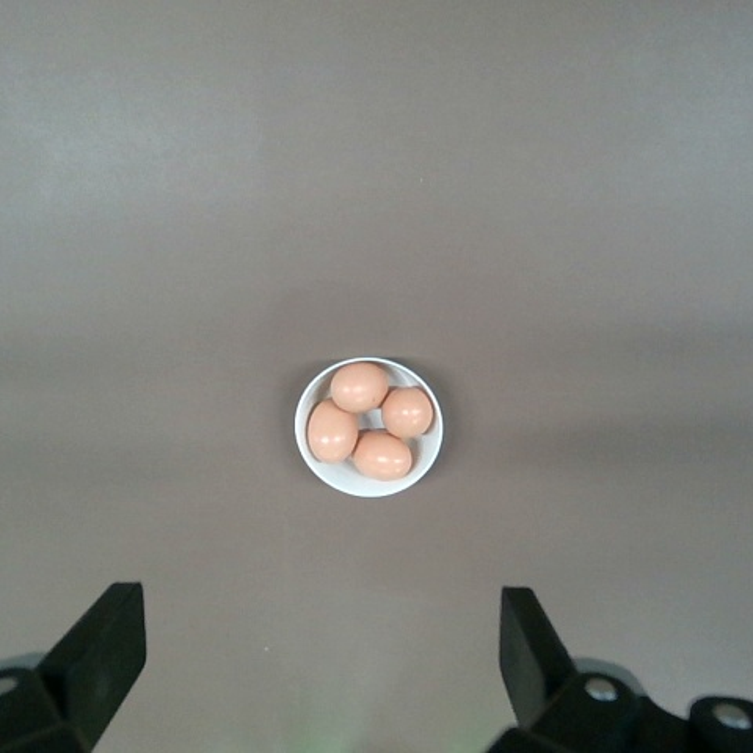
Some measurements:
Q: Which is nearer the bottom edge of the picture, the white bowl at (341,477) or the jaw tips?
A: The jaw tips.
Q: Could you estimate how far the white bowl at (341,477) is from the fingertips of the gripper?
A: 34.7 cm.
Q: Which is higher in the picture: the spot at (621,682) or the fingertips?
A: The fingertips.
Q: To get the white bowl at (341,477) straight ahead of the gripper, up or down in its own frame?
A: Down.
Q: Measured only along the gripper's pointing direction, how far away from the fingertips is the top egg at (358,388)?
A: 31.5 cm.
